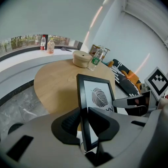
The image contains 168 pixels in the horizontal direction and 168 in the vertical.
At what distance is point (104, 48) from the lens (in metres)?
0.336

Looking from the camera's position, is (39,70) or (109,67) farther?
(109,67)

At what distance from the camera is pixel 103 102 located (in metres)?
0.138

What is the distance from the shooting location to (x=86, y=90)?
12.8 centimetres

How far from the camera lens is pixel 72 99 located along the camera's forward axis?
21.1cm

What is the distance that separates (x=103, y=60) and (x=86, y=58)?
2255 millimetres

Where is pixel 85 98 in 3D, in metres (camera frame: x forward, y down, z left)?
(0.118, 0.035, -0.004)

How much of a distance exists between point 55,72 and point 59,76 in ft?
0.169

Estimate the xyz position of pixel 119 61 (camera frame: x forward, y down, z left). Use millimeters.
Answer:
(1854, -1014, -1640)

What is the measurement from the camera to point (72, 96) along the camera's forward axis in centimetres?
21.8

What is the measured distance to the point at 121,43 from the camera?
1441 mm

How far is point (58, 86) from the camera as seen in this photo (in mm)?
223

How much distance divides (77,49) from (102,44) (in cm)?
118.5

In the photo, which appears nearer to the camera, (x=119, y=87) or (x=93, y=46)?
(x=93, y=46)

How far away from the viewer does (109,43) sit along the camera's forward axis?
5.471ft

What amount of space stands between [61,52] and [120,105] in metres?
1.024

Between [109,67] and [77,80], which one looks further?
[109,67]

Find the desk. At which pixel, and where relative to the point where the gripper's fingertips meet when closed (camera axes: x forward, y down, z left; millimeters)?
(55, 88), offset (99, -32, 141)
